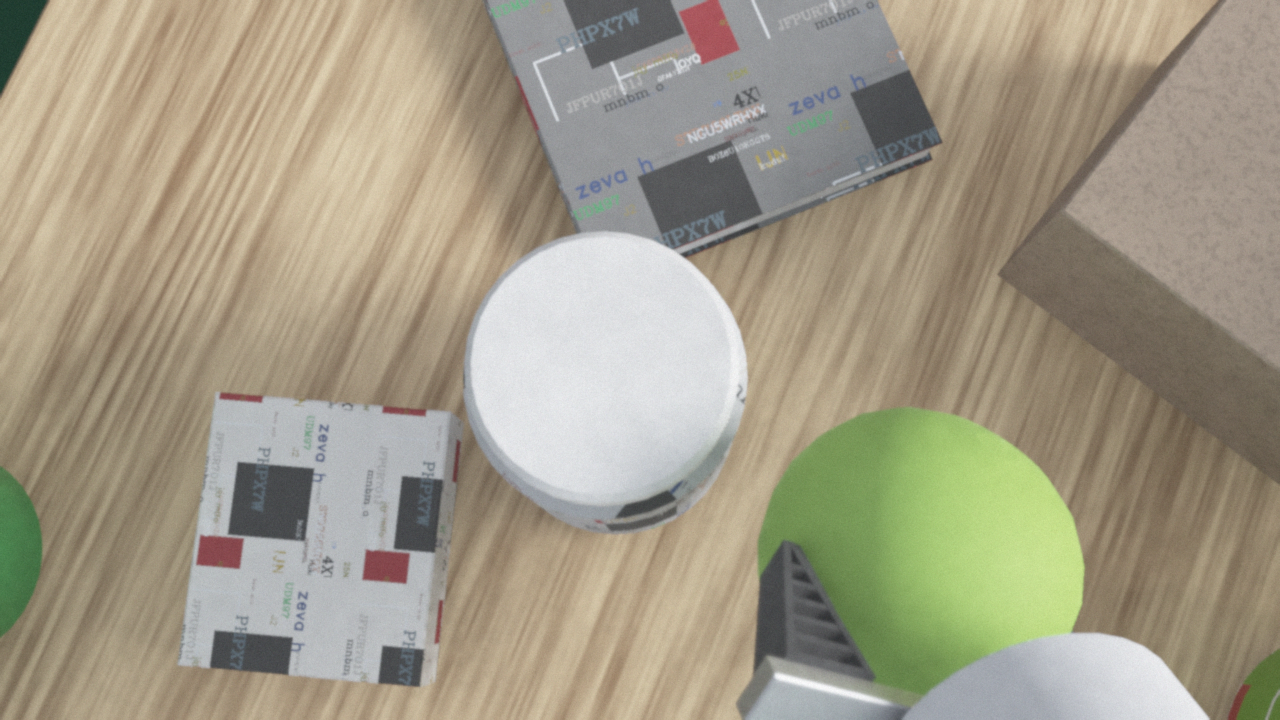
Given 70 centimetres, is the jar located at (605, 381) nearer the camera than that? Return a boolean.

True

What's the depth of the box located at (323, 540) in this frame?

The camera is 42.4 centimetres from the box located at (323, 540).

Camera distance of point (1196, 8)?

47.7 centimetres, roughly.

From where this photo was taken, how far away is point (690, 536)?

Its depth is about 45.1 centimetres.

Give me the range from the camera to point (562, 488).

About 34.5 centimetres.

